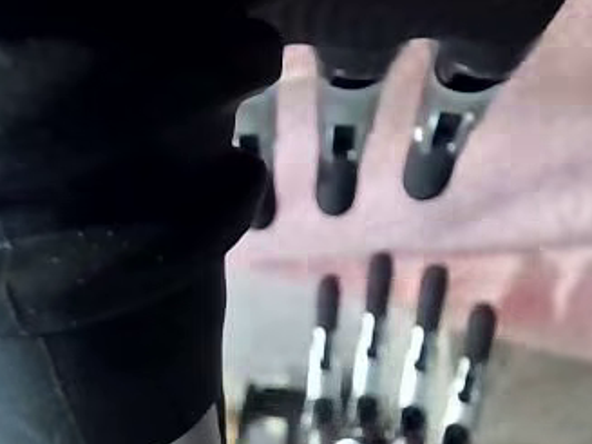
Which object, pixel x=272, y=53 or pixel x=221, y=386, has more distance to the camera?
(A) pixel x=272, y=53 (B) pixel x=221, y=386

(B) pixel x=221, y=386

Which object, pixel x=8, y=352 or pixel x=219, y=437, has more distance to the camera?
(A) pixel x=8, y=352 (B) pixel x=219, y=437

(B) pixel x=219, y=437

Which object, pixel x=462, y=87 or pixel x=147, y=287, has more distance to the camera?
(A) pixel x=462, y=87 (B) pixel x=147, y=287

(A) pixel x=462, y=87

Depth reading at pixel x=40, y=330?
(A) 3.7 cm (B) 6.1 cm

(B) 6.1 cm

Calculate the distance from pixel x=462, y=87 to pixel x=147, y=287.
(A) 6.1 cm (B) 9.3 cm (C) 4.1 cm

(B) 9.3 cm

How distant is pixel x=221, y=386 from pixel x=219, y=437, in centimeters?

1.1 cm.

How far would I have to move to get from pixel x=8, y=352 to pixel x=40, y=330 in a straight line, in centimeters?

0.6 cm.

